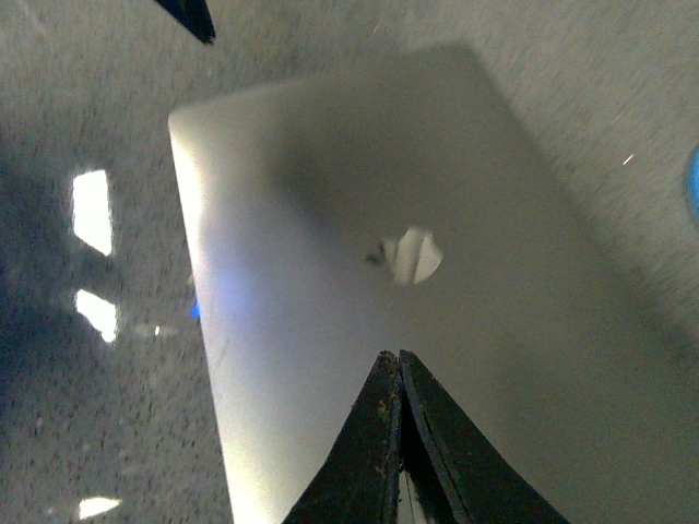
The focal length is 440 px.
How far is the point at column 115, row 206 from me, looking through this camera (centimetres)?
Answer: 26.4
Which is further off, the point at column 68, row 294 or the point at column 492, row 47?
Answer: point at column 492, row 47
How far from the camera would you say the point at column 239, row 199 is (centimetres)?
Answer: 24.9
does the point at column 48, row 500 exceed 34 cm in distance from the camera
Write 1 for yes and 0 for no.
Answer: 0
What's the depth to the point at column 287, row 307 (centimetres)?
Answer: 22.2
